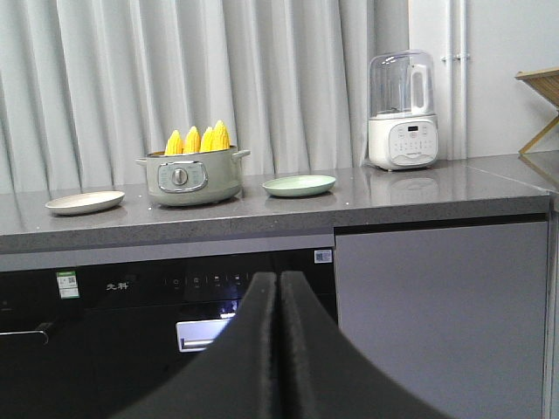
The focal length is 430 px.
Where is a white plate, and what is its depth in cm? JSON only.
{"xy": [66, 207], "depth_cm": 109.4}
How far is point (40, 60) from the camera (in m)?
1.513
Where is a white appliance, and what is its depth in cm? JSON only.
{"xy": [403, 140], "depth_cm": 132.9}
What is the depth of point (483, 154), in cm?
154.5
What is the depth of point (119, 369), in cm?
104.8
